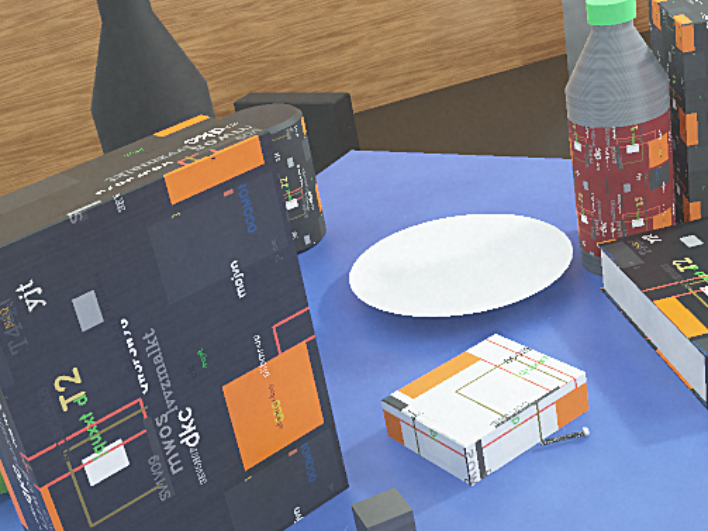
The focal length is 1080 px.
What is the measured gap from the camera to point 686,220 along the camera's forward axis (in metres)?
0.755

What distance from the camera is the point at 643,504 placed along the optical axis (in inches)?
21.20

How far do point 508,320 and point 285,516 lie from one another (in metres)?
0.233

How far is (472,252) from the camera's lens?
32.21 inches

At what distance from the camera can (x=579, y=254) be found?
0.794 meters

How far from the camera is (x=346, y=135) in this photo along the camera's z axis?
9.566ft

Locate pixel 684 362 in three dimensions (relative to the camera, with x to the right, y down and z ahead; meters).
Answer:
(0.188, 0.055, 0.622)

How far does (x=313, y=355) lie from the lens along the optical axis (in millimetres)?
552

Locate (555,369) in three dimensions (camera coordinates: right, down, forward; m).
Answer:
(0.113, 0.059, 0.613)

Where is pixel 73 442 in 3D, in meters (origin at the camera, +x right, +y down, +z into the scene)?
(-0.124, 0.079, 0.474)

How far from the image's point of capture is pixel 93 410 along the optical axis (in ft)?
1.563

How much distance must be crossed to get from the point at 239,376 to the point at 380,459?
12.4 cm

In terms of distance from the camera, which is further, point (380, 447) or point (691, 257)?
point (691, 257)

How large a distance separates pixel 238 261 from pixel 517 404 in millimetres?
181

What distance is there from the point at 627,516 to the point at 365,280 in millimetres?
302

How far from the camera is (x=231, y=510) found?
54.1 cm

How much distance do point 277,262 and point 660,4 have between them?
36.6cm

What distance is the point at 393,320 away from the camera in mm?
754

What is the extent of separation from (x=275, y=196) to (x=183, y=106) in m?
0.176
